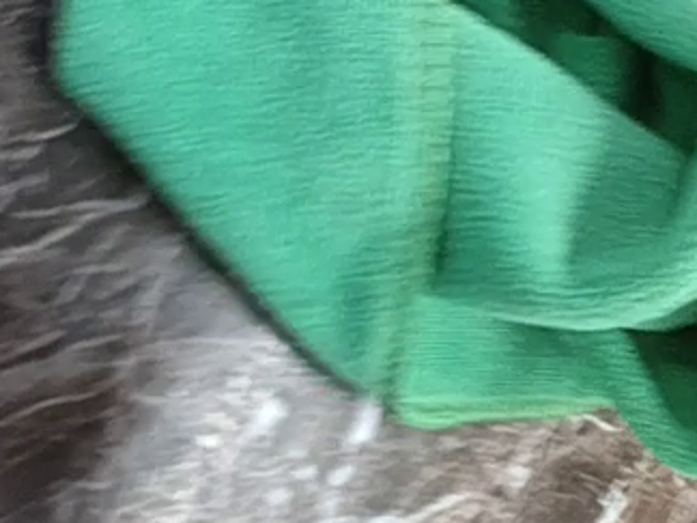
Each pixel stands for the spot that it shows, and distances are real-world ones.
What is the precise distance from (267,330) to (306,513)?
0.044 meters

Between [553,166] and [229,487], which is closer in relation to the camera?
[553,166]

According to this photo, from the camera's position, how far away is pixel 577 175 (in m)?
0.124

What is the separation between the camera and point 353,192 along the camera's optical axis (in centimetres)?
12.6

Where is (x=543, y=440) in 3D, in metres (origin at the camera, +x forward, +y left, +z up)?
(0.199, -0.055, -0.050)

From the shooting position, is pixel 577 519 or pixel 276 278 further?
pixel 577 519

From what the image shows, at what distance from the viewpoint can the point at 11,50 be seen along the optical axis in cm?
11.7

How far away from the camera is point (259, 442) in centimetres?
15.1

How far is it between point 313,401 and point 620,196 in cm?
7.6

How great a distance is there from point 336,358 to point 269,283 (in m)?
0.022

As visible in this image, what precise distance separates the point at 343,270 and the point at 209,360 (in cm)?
3.4

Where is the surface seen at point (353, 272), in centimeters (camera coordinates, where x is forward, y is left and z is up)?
(13.2, -0.1, -0.2)

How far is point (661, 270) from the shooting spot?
4.63 inches

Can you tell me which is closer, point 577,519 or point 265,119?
point 265,119

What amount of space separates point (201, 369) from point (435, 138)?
63 millimetres

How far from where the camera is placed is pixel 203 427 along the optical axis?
0.473 ft

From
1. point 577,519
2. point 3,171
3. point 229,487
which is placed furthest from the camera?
point 577,519

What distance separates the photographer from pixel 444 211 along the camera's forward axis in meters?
0.127

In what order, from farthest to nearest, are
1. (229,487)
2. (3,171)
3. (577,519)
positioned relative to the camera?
(577,519)
(229,487)
(3,171)

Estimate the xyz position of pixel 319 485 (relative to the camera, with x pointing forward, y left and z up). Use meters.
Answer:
(0.161, 0.005, -0.050)

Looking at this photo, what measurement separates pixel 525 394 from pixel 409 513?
0.135ft

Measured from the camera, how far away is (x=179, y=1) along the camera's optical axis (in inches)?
4.62

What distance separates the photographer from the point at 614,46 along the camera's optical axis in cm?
14.0
